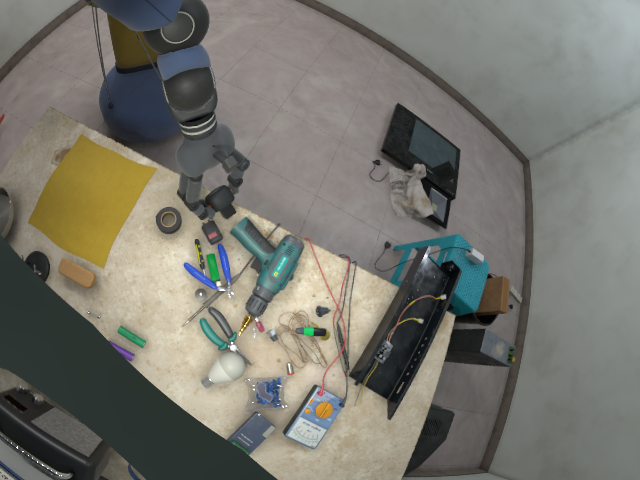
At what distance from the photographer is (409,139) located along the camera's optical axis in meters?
1.730

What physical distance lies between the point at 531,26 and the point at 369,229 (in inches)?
79.05

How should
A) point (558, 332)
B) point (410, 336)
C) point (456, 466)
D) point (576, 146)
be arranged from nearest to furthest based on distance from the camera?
point (410, 336), point (456, 466), point (558, 332), point (576, 146)

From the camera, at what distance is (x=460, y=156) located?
6.635 feet

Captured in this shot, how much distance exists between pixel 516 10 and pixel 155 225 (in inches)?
98.47

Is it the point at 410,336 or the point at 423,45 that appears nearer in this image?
the point at 410,336

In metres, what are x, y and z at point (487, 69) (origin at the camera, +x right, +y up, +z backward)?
(1.391, 1.416, -1.829)

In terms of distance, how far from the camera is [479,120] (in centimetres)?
231.5

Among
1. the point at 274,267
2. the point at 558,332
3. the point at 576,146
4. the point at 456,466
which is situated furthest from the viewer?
the point at 576,146

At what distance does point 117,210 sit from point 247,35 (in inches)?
66.24

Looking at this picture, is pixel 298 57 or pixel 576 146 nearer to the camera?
pixel 298 57

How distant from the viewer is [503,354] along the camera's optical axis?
1.041 m

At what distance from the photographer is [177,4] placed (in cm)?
22.1

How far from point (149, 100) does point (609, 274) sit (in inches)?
113.04

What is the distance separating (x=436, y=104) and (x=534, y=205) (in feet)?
4.308

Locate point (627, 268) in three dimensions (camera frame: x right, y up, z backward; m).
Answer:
(2.019, -0.187, -1.117)

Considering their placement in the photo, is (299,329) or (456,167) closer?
(299,329)

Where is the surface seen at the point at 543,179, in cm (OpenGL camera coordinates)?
(214.2, 58.0, -215.4)

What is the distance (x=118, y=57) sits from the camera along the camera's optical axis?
918 millimetres

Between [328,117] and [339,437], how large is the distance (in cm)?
159.0

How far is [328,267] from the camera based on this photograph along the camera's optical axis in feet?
2.271

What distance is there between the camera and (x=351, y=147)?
1.623m

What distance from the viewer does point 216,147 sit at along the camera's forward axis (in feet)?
1.367
